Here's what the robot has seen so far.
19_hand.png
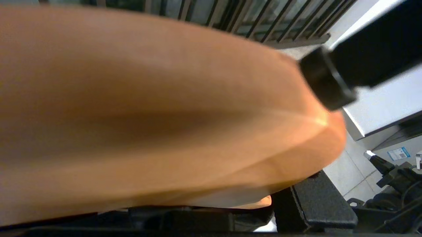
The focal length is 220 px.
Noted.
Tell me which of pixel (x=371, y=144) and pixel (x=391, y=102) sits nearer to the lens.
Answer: pixel (x=391, y=102)
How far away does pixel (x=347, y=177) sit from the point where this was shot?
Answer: 1.38 meters
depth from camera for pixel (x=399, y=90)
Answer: 1.23 meters
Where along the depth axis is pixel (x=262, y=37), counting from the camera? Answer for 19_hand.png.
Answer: 1.09 meters
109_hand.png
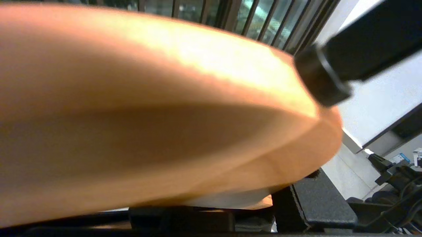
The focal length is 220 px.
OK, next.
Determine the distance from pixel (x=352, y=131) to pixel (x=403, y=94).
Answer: 0.39 meters
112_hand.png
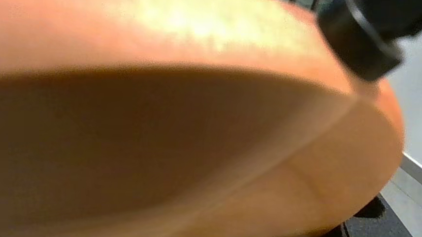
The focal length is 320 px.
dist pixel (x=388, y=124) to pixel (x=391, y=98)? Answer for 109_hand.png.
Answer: 0.17 meters
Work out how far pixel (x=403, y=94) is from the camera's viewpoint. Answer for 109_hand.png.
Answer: 1.21 meters
